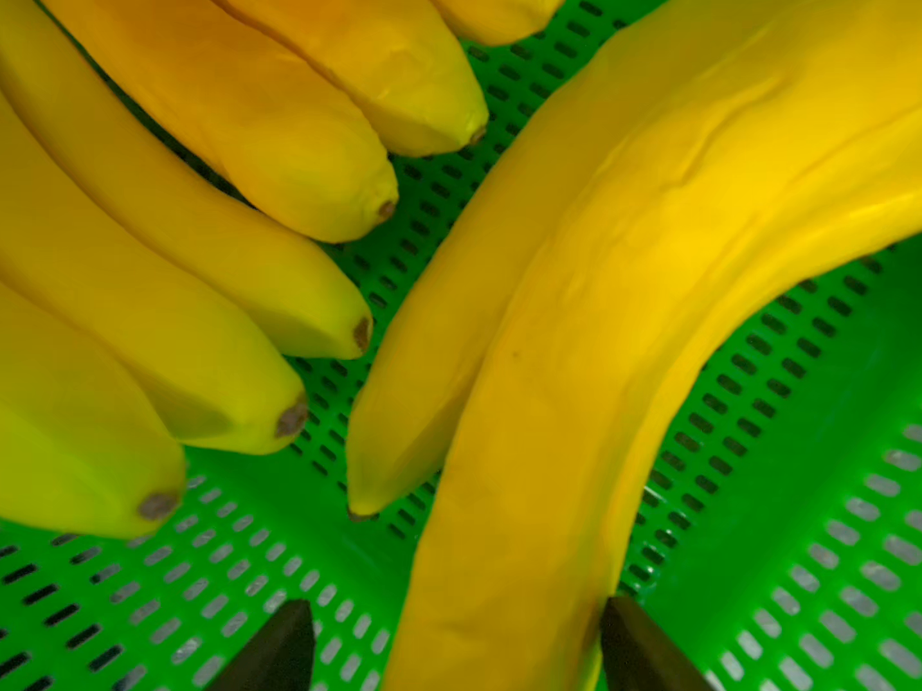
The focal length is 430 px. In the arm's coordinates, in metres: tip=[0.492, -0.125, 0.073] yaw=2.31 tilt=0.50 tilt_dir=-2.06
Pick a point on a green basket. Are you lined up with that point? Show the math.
Green basket: at (895, 535)
Where the gripper would land: (476, 540)
Offset right in the picture ≈ 0.118 m
Offset up in the picture ≈ 0.009 m
Picture right, in the arm's axes = (cos(yaw), sin(yaw)) = (cos(2.31), sin(2.31)) = (-0.674, 0.739)
Picture up, in the arm's axes = (-sin(yaw), cos(yaw)) = (-0.739, -0.674)
Move = offset right × picture right + offset up × picture up = 0.118 × (-0.674, 0.739) + 0.009 × (-0.739, -0.674) = (-0.086, 0.081) m
New position = tip + move = (0.492, -0.125) + (-0.086, 0.081) = (0.406, -0.044) m
Length of the move = √((-0.086)² + 0.081²) = 0.118 m
Lined up (within 0.02 m)? 0.118 ≥ 0.02, so no
